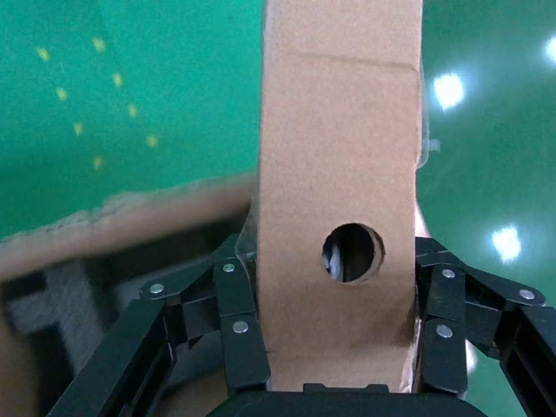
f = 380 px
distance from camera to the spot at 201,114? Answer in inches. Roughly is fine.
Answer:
roughly 22 in
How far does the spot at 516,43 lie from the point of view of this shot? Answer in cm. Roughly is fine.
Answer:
roughly 67 cm
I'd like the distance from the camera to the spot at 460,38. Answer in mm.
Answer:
roughly 651 mm
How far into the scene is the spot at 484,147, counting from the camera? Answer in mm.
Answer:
roughly 647 mm
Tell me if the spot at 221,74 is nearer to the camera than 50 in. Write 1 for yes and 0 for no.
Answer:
1
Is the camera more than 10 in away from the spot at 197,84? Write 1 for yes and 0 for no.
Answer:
1
